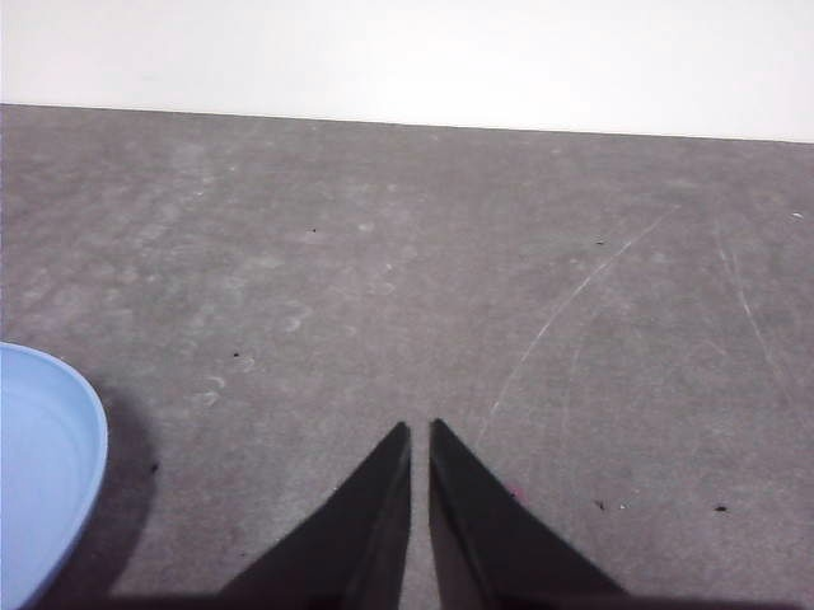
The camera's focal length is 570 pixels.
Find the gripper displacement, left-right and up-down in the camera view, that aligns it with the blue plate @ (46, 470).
Left by 6.4 inches, then down by 3.4 inches.
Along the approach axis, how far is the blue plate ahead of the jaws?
4.1 inches.
